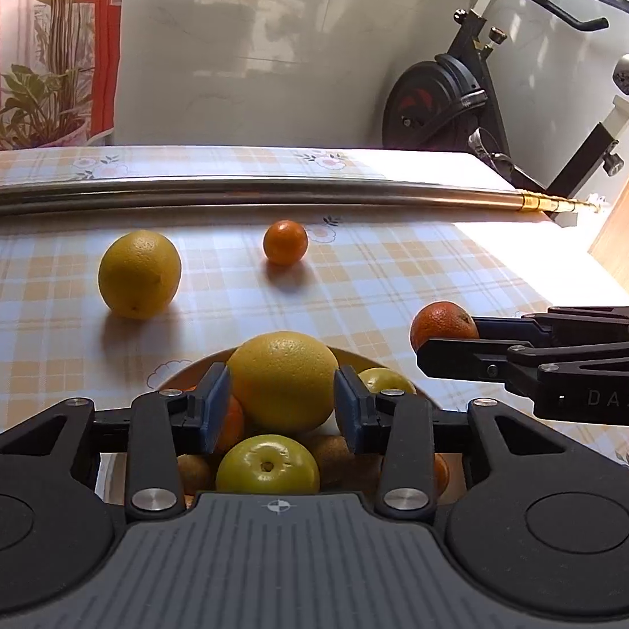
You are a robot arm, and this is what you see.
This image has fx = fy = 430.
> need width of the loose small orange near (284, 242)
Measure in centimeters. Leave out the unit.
3.7
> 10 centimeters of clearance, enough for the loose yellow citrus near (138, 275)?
Yes
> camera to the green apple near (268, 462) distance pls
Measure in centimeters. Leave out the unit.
17.5
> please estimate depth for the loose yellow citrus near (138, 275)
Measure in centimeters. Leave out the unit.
25.2
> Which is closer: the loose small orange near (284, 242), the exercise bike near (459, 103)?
loose small orange
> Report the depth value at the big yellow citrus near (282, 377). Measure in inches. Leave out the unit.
8.2
